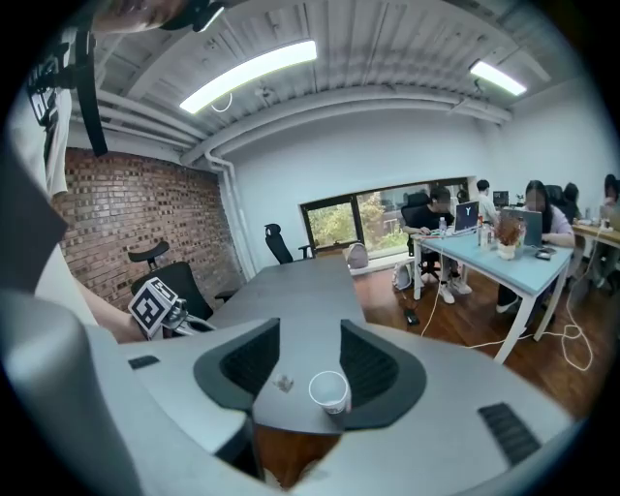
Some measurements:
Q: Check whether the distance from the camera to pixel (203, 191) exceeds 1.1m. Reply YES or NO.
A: YES
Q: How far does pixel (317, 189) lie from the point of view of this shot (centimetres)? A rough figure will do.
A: approximately 217cm
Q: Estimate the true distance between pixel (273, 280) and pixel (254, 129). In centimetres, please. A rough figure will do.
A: approximately 193cm
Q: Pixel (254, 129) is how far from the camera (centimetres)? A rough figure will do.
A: approximately 156cm
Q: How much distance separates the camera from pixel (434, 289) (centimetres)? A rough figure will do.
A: approximately 141cm
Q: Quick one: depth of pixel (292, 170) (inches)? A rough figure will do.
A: approximately 84in
